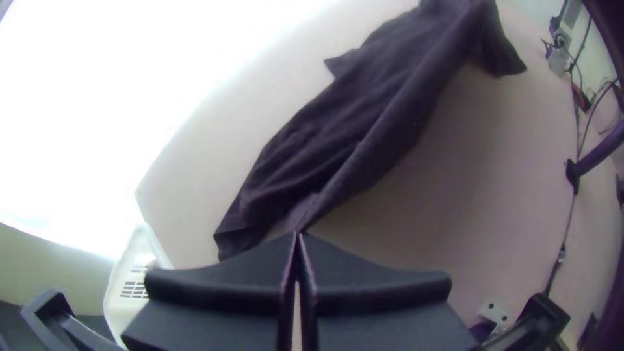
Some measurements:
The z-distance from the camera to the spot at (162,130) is 55.4 centimeters.
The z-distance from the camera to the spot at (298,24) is 47.1 centimeters.
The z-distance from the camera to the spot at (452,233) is 23.0 centimeters.
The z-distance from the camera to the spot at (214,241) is 33.2 centimeters.
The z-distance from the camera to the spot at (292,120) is 34.9 centimeters.
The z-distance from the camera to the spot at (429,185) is 26.0 centimeters.
